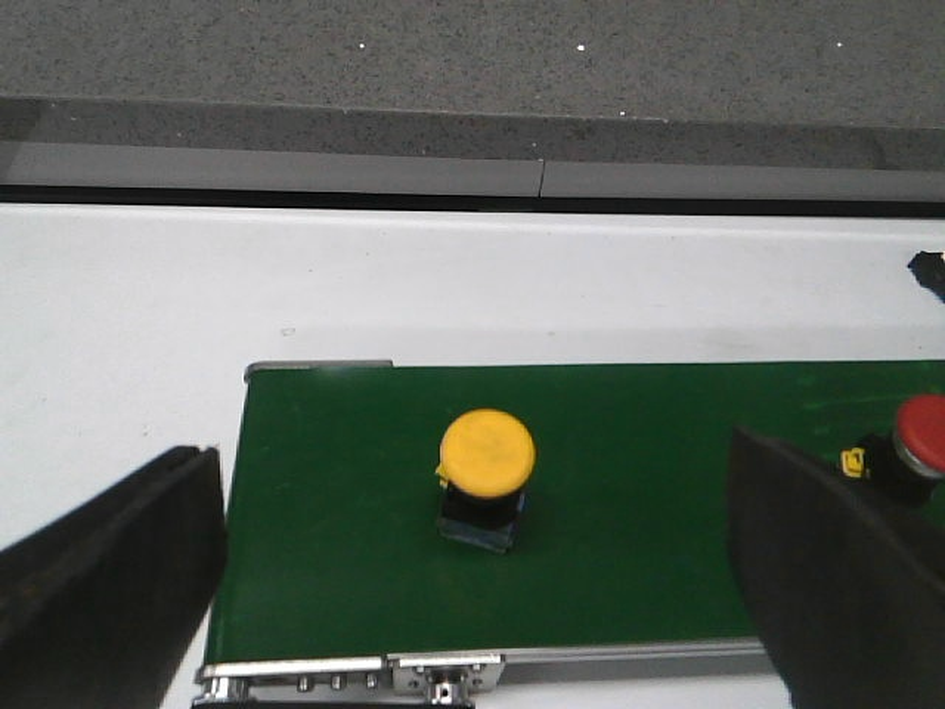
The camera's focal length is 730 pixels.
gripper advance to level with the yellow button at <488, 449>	17 cm
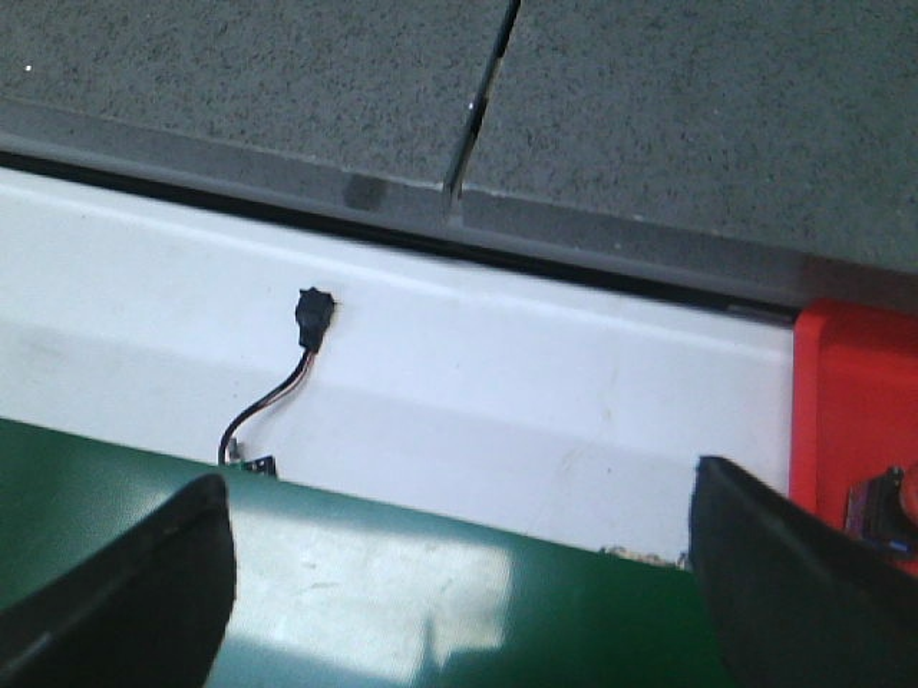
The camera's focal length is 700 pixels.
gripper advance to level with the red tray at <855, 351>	29 cm
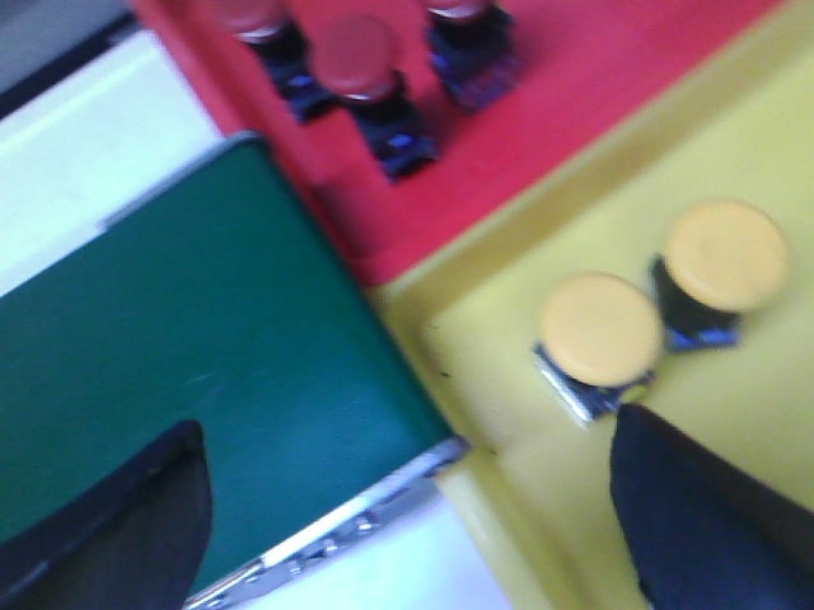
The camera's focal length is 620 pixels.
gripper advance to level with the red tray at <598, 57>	25 cm
